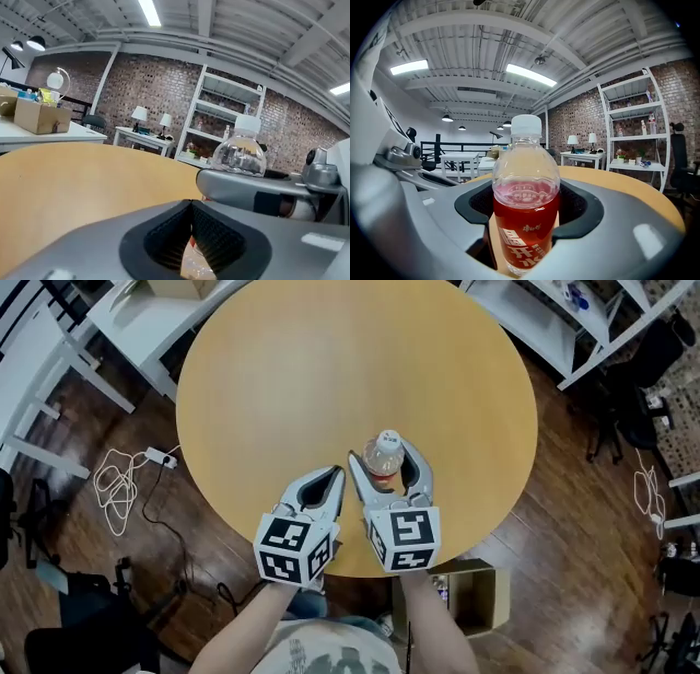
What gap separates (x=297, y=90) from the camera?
185.0 cm

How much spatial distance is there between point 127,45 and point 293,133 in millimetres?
4247

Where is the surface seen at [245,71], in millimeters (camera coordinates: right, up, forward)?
(1401, 1395, 2076)

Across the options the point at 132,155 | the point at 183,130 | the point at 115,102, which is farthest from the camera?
the point at 115,102

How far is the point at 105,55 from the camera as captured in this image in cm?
260.6

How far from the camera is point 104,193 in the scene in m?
0.308

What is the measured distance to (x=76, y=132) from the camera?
722 mm

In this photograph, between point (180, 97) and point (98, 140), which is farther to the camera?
point (180, 97)

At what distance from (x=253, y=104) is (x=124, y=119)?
8.516 feet

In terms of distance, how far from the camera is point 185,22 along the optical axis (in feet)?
6.004

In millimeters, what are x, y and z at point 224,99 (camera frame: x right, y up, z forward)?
(932, 775, 2193)

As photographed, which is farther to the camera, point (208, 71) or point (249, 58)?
point (208, 71)

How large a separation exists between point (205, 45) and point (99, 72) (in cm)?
250.4

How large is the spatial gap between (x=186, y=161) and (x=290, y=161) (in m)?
2.215

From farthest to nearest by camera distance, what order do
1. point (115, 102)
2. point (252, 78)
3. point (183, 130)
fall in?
point (115, 102) → point (252, 78) → point (183, 130)

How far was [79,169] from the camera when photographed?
14.75 inches

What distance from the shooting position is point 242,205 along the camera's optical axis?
0.081m

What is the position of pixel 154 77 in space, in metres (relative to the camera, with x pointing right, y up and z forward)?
(-0.453, 1.285, 2.406)

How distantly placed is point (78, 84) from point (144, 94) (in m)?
2.014

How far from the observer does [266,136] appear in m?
2.037

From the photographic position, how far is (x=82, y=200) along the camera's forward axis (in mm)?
250

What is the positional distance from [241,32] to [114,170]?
8.965ft
